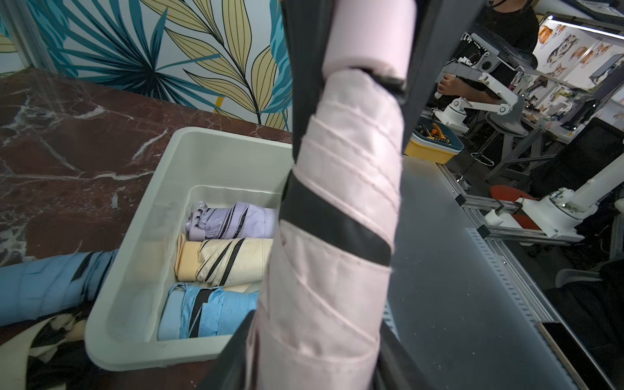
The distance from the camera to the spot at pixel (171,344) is 163 millimetres.
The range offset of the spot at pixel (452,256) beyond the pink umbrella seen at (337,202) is 488 millimetres.
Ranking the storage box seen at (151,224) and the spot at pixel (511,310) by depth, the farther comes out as the spot at pixel (511,310).
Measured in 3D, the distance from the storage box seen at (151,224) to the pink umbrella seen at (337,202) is 257 millimetres.
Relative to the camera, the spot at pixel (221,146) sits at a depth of 359 millimetres.
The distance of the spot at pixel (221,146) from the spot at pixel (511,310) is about 682 millimetres.
